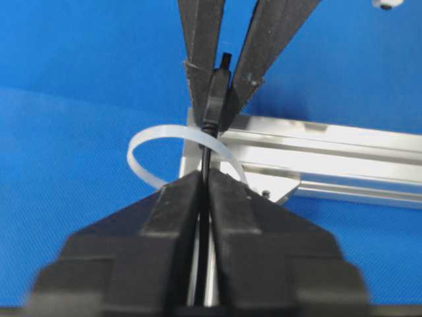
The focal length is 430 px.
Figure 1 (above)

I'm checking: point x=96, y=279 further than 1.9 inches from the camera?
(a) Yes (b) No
a

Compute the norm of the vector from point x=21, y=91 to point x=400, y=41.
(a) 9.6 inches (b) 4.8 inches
a

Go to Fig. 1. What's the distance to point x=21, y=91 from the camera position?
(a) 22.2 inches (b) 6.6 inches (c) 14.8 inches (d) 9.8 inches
d

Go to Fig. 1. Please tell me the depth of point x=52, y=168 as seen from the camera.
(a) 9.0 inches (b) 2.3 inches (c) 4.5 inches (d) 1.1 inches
a

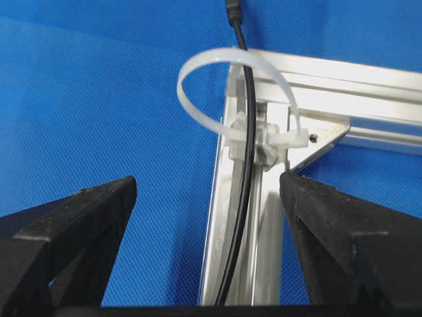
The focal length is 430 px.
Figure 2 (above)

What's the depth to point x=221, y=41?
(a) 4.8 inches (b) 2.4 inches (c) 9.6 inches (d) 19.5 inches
c

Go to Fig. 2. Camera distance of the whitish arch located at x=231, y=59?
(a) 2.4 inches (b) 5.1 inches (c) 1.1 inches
b

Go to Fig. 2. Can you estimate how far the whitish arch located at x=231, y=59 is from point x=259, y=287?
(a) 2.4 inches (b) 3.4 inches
b

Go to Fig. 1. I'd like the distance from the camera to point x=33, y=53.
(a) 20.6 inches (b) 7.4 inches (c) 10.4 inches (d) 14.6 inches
c

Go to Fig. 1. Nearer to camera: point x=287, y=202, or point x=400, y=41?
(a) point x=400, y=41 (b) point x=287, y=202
b

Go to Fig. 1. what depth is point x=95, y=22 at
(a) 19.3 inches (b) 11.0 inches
b

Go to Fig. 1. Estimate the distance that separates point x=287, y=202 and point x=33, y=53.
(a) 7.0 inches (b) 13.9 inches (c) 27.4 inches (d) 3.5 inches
a

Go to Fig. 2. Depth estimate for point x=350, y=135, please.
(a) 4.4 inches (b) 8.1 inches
b

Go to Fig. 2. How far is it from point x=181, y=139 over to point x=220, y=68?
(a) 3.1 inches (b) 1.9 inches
b

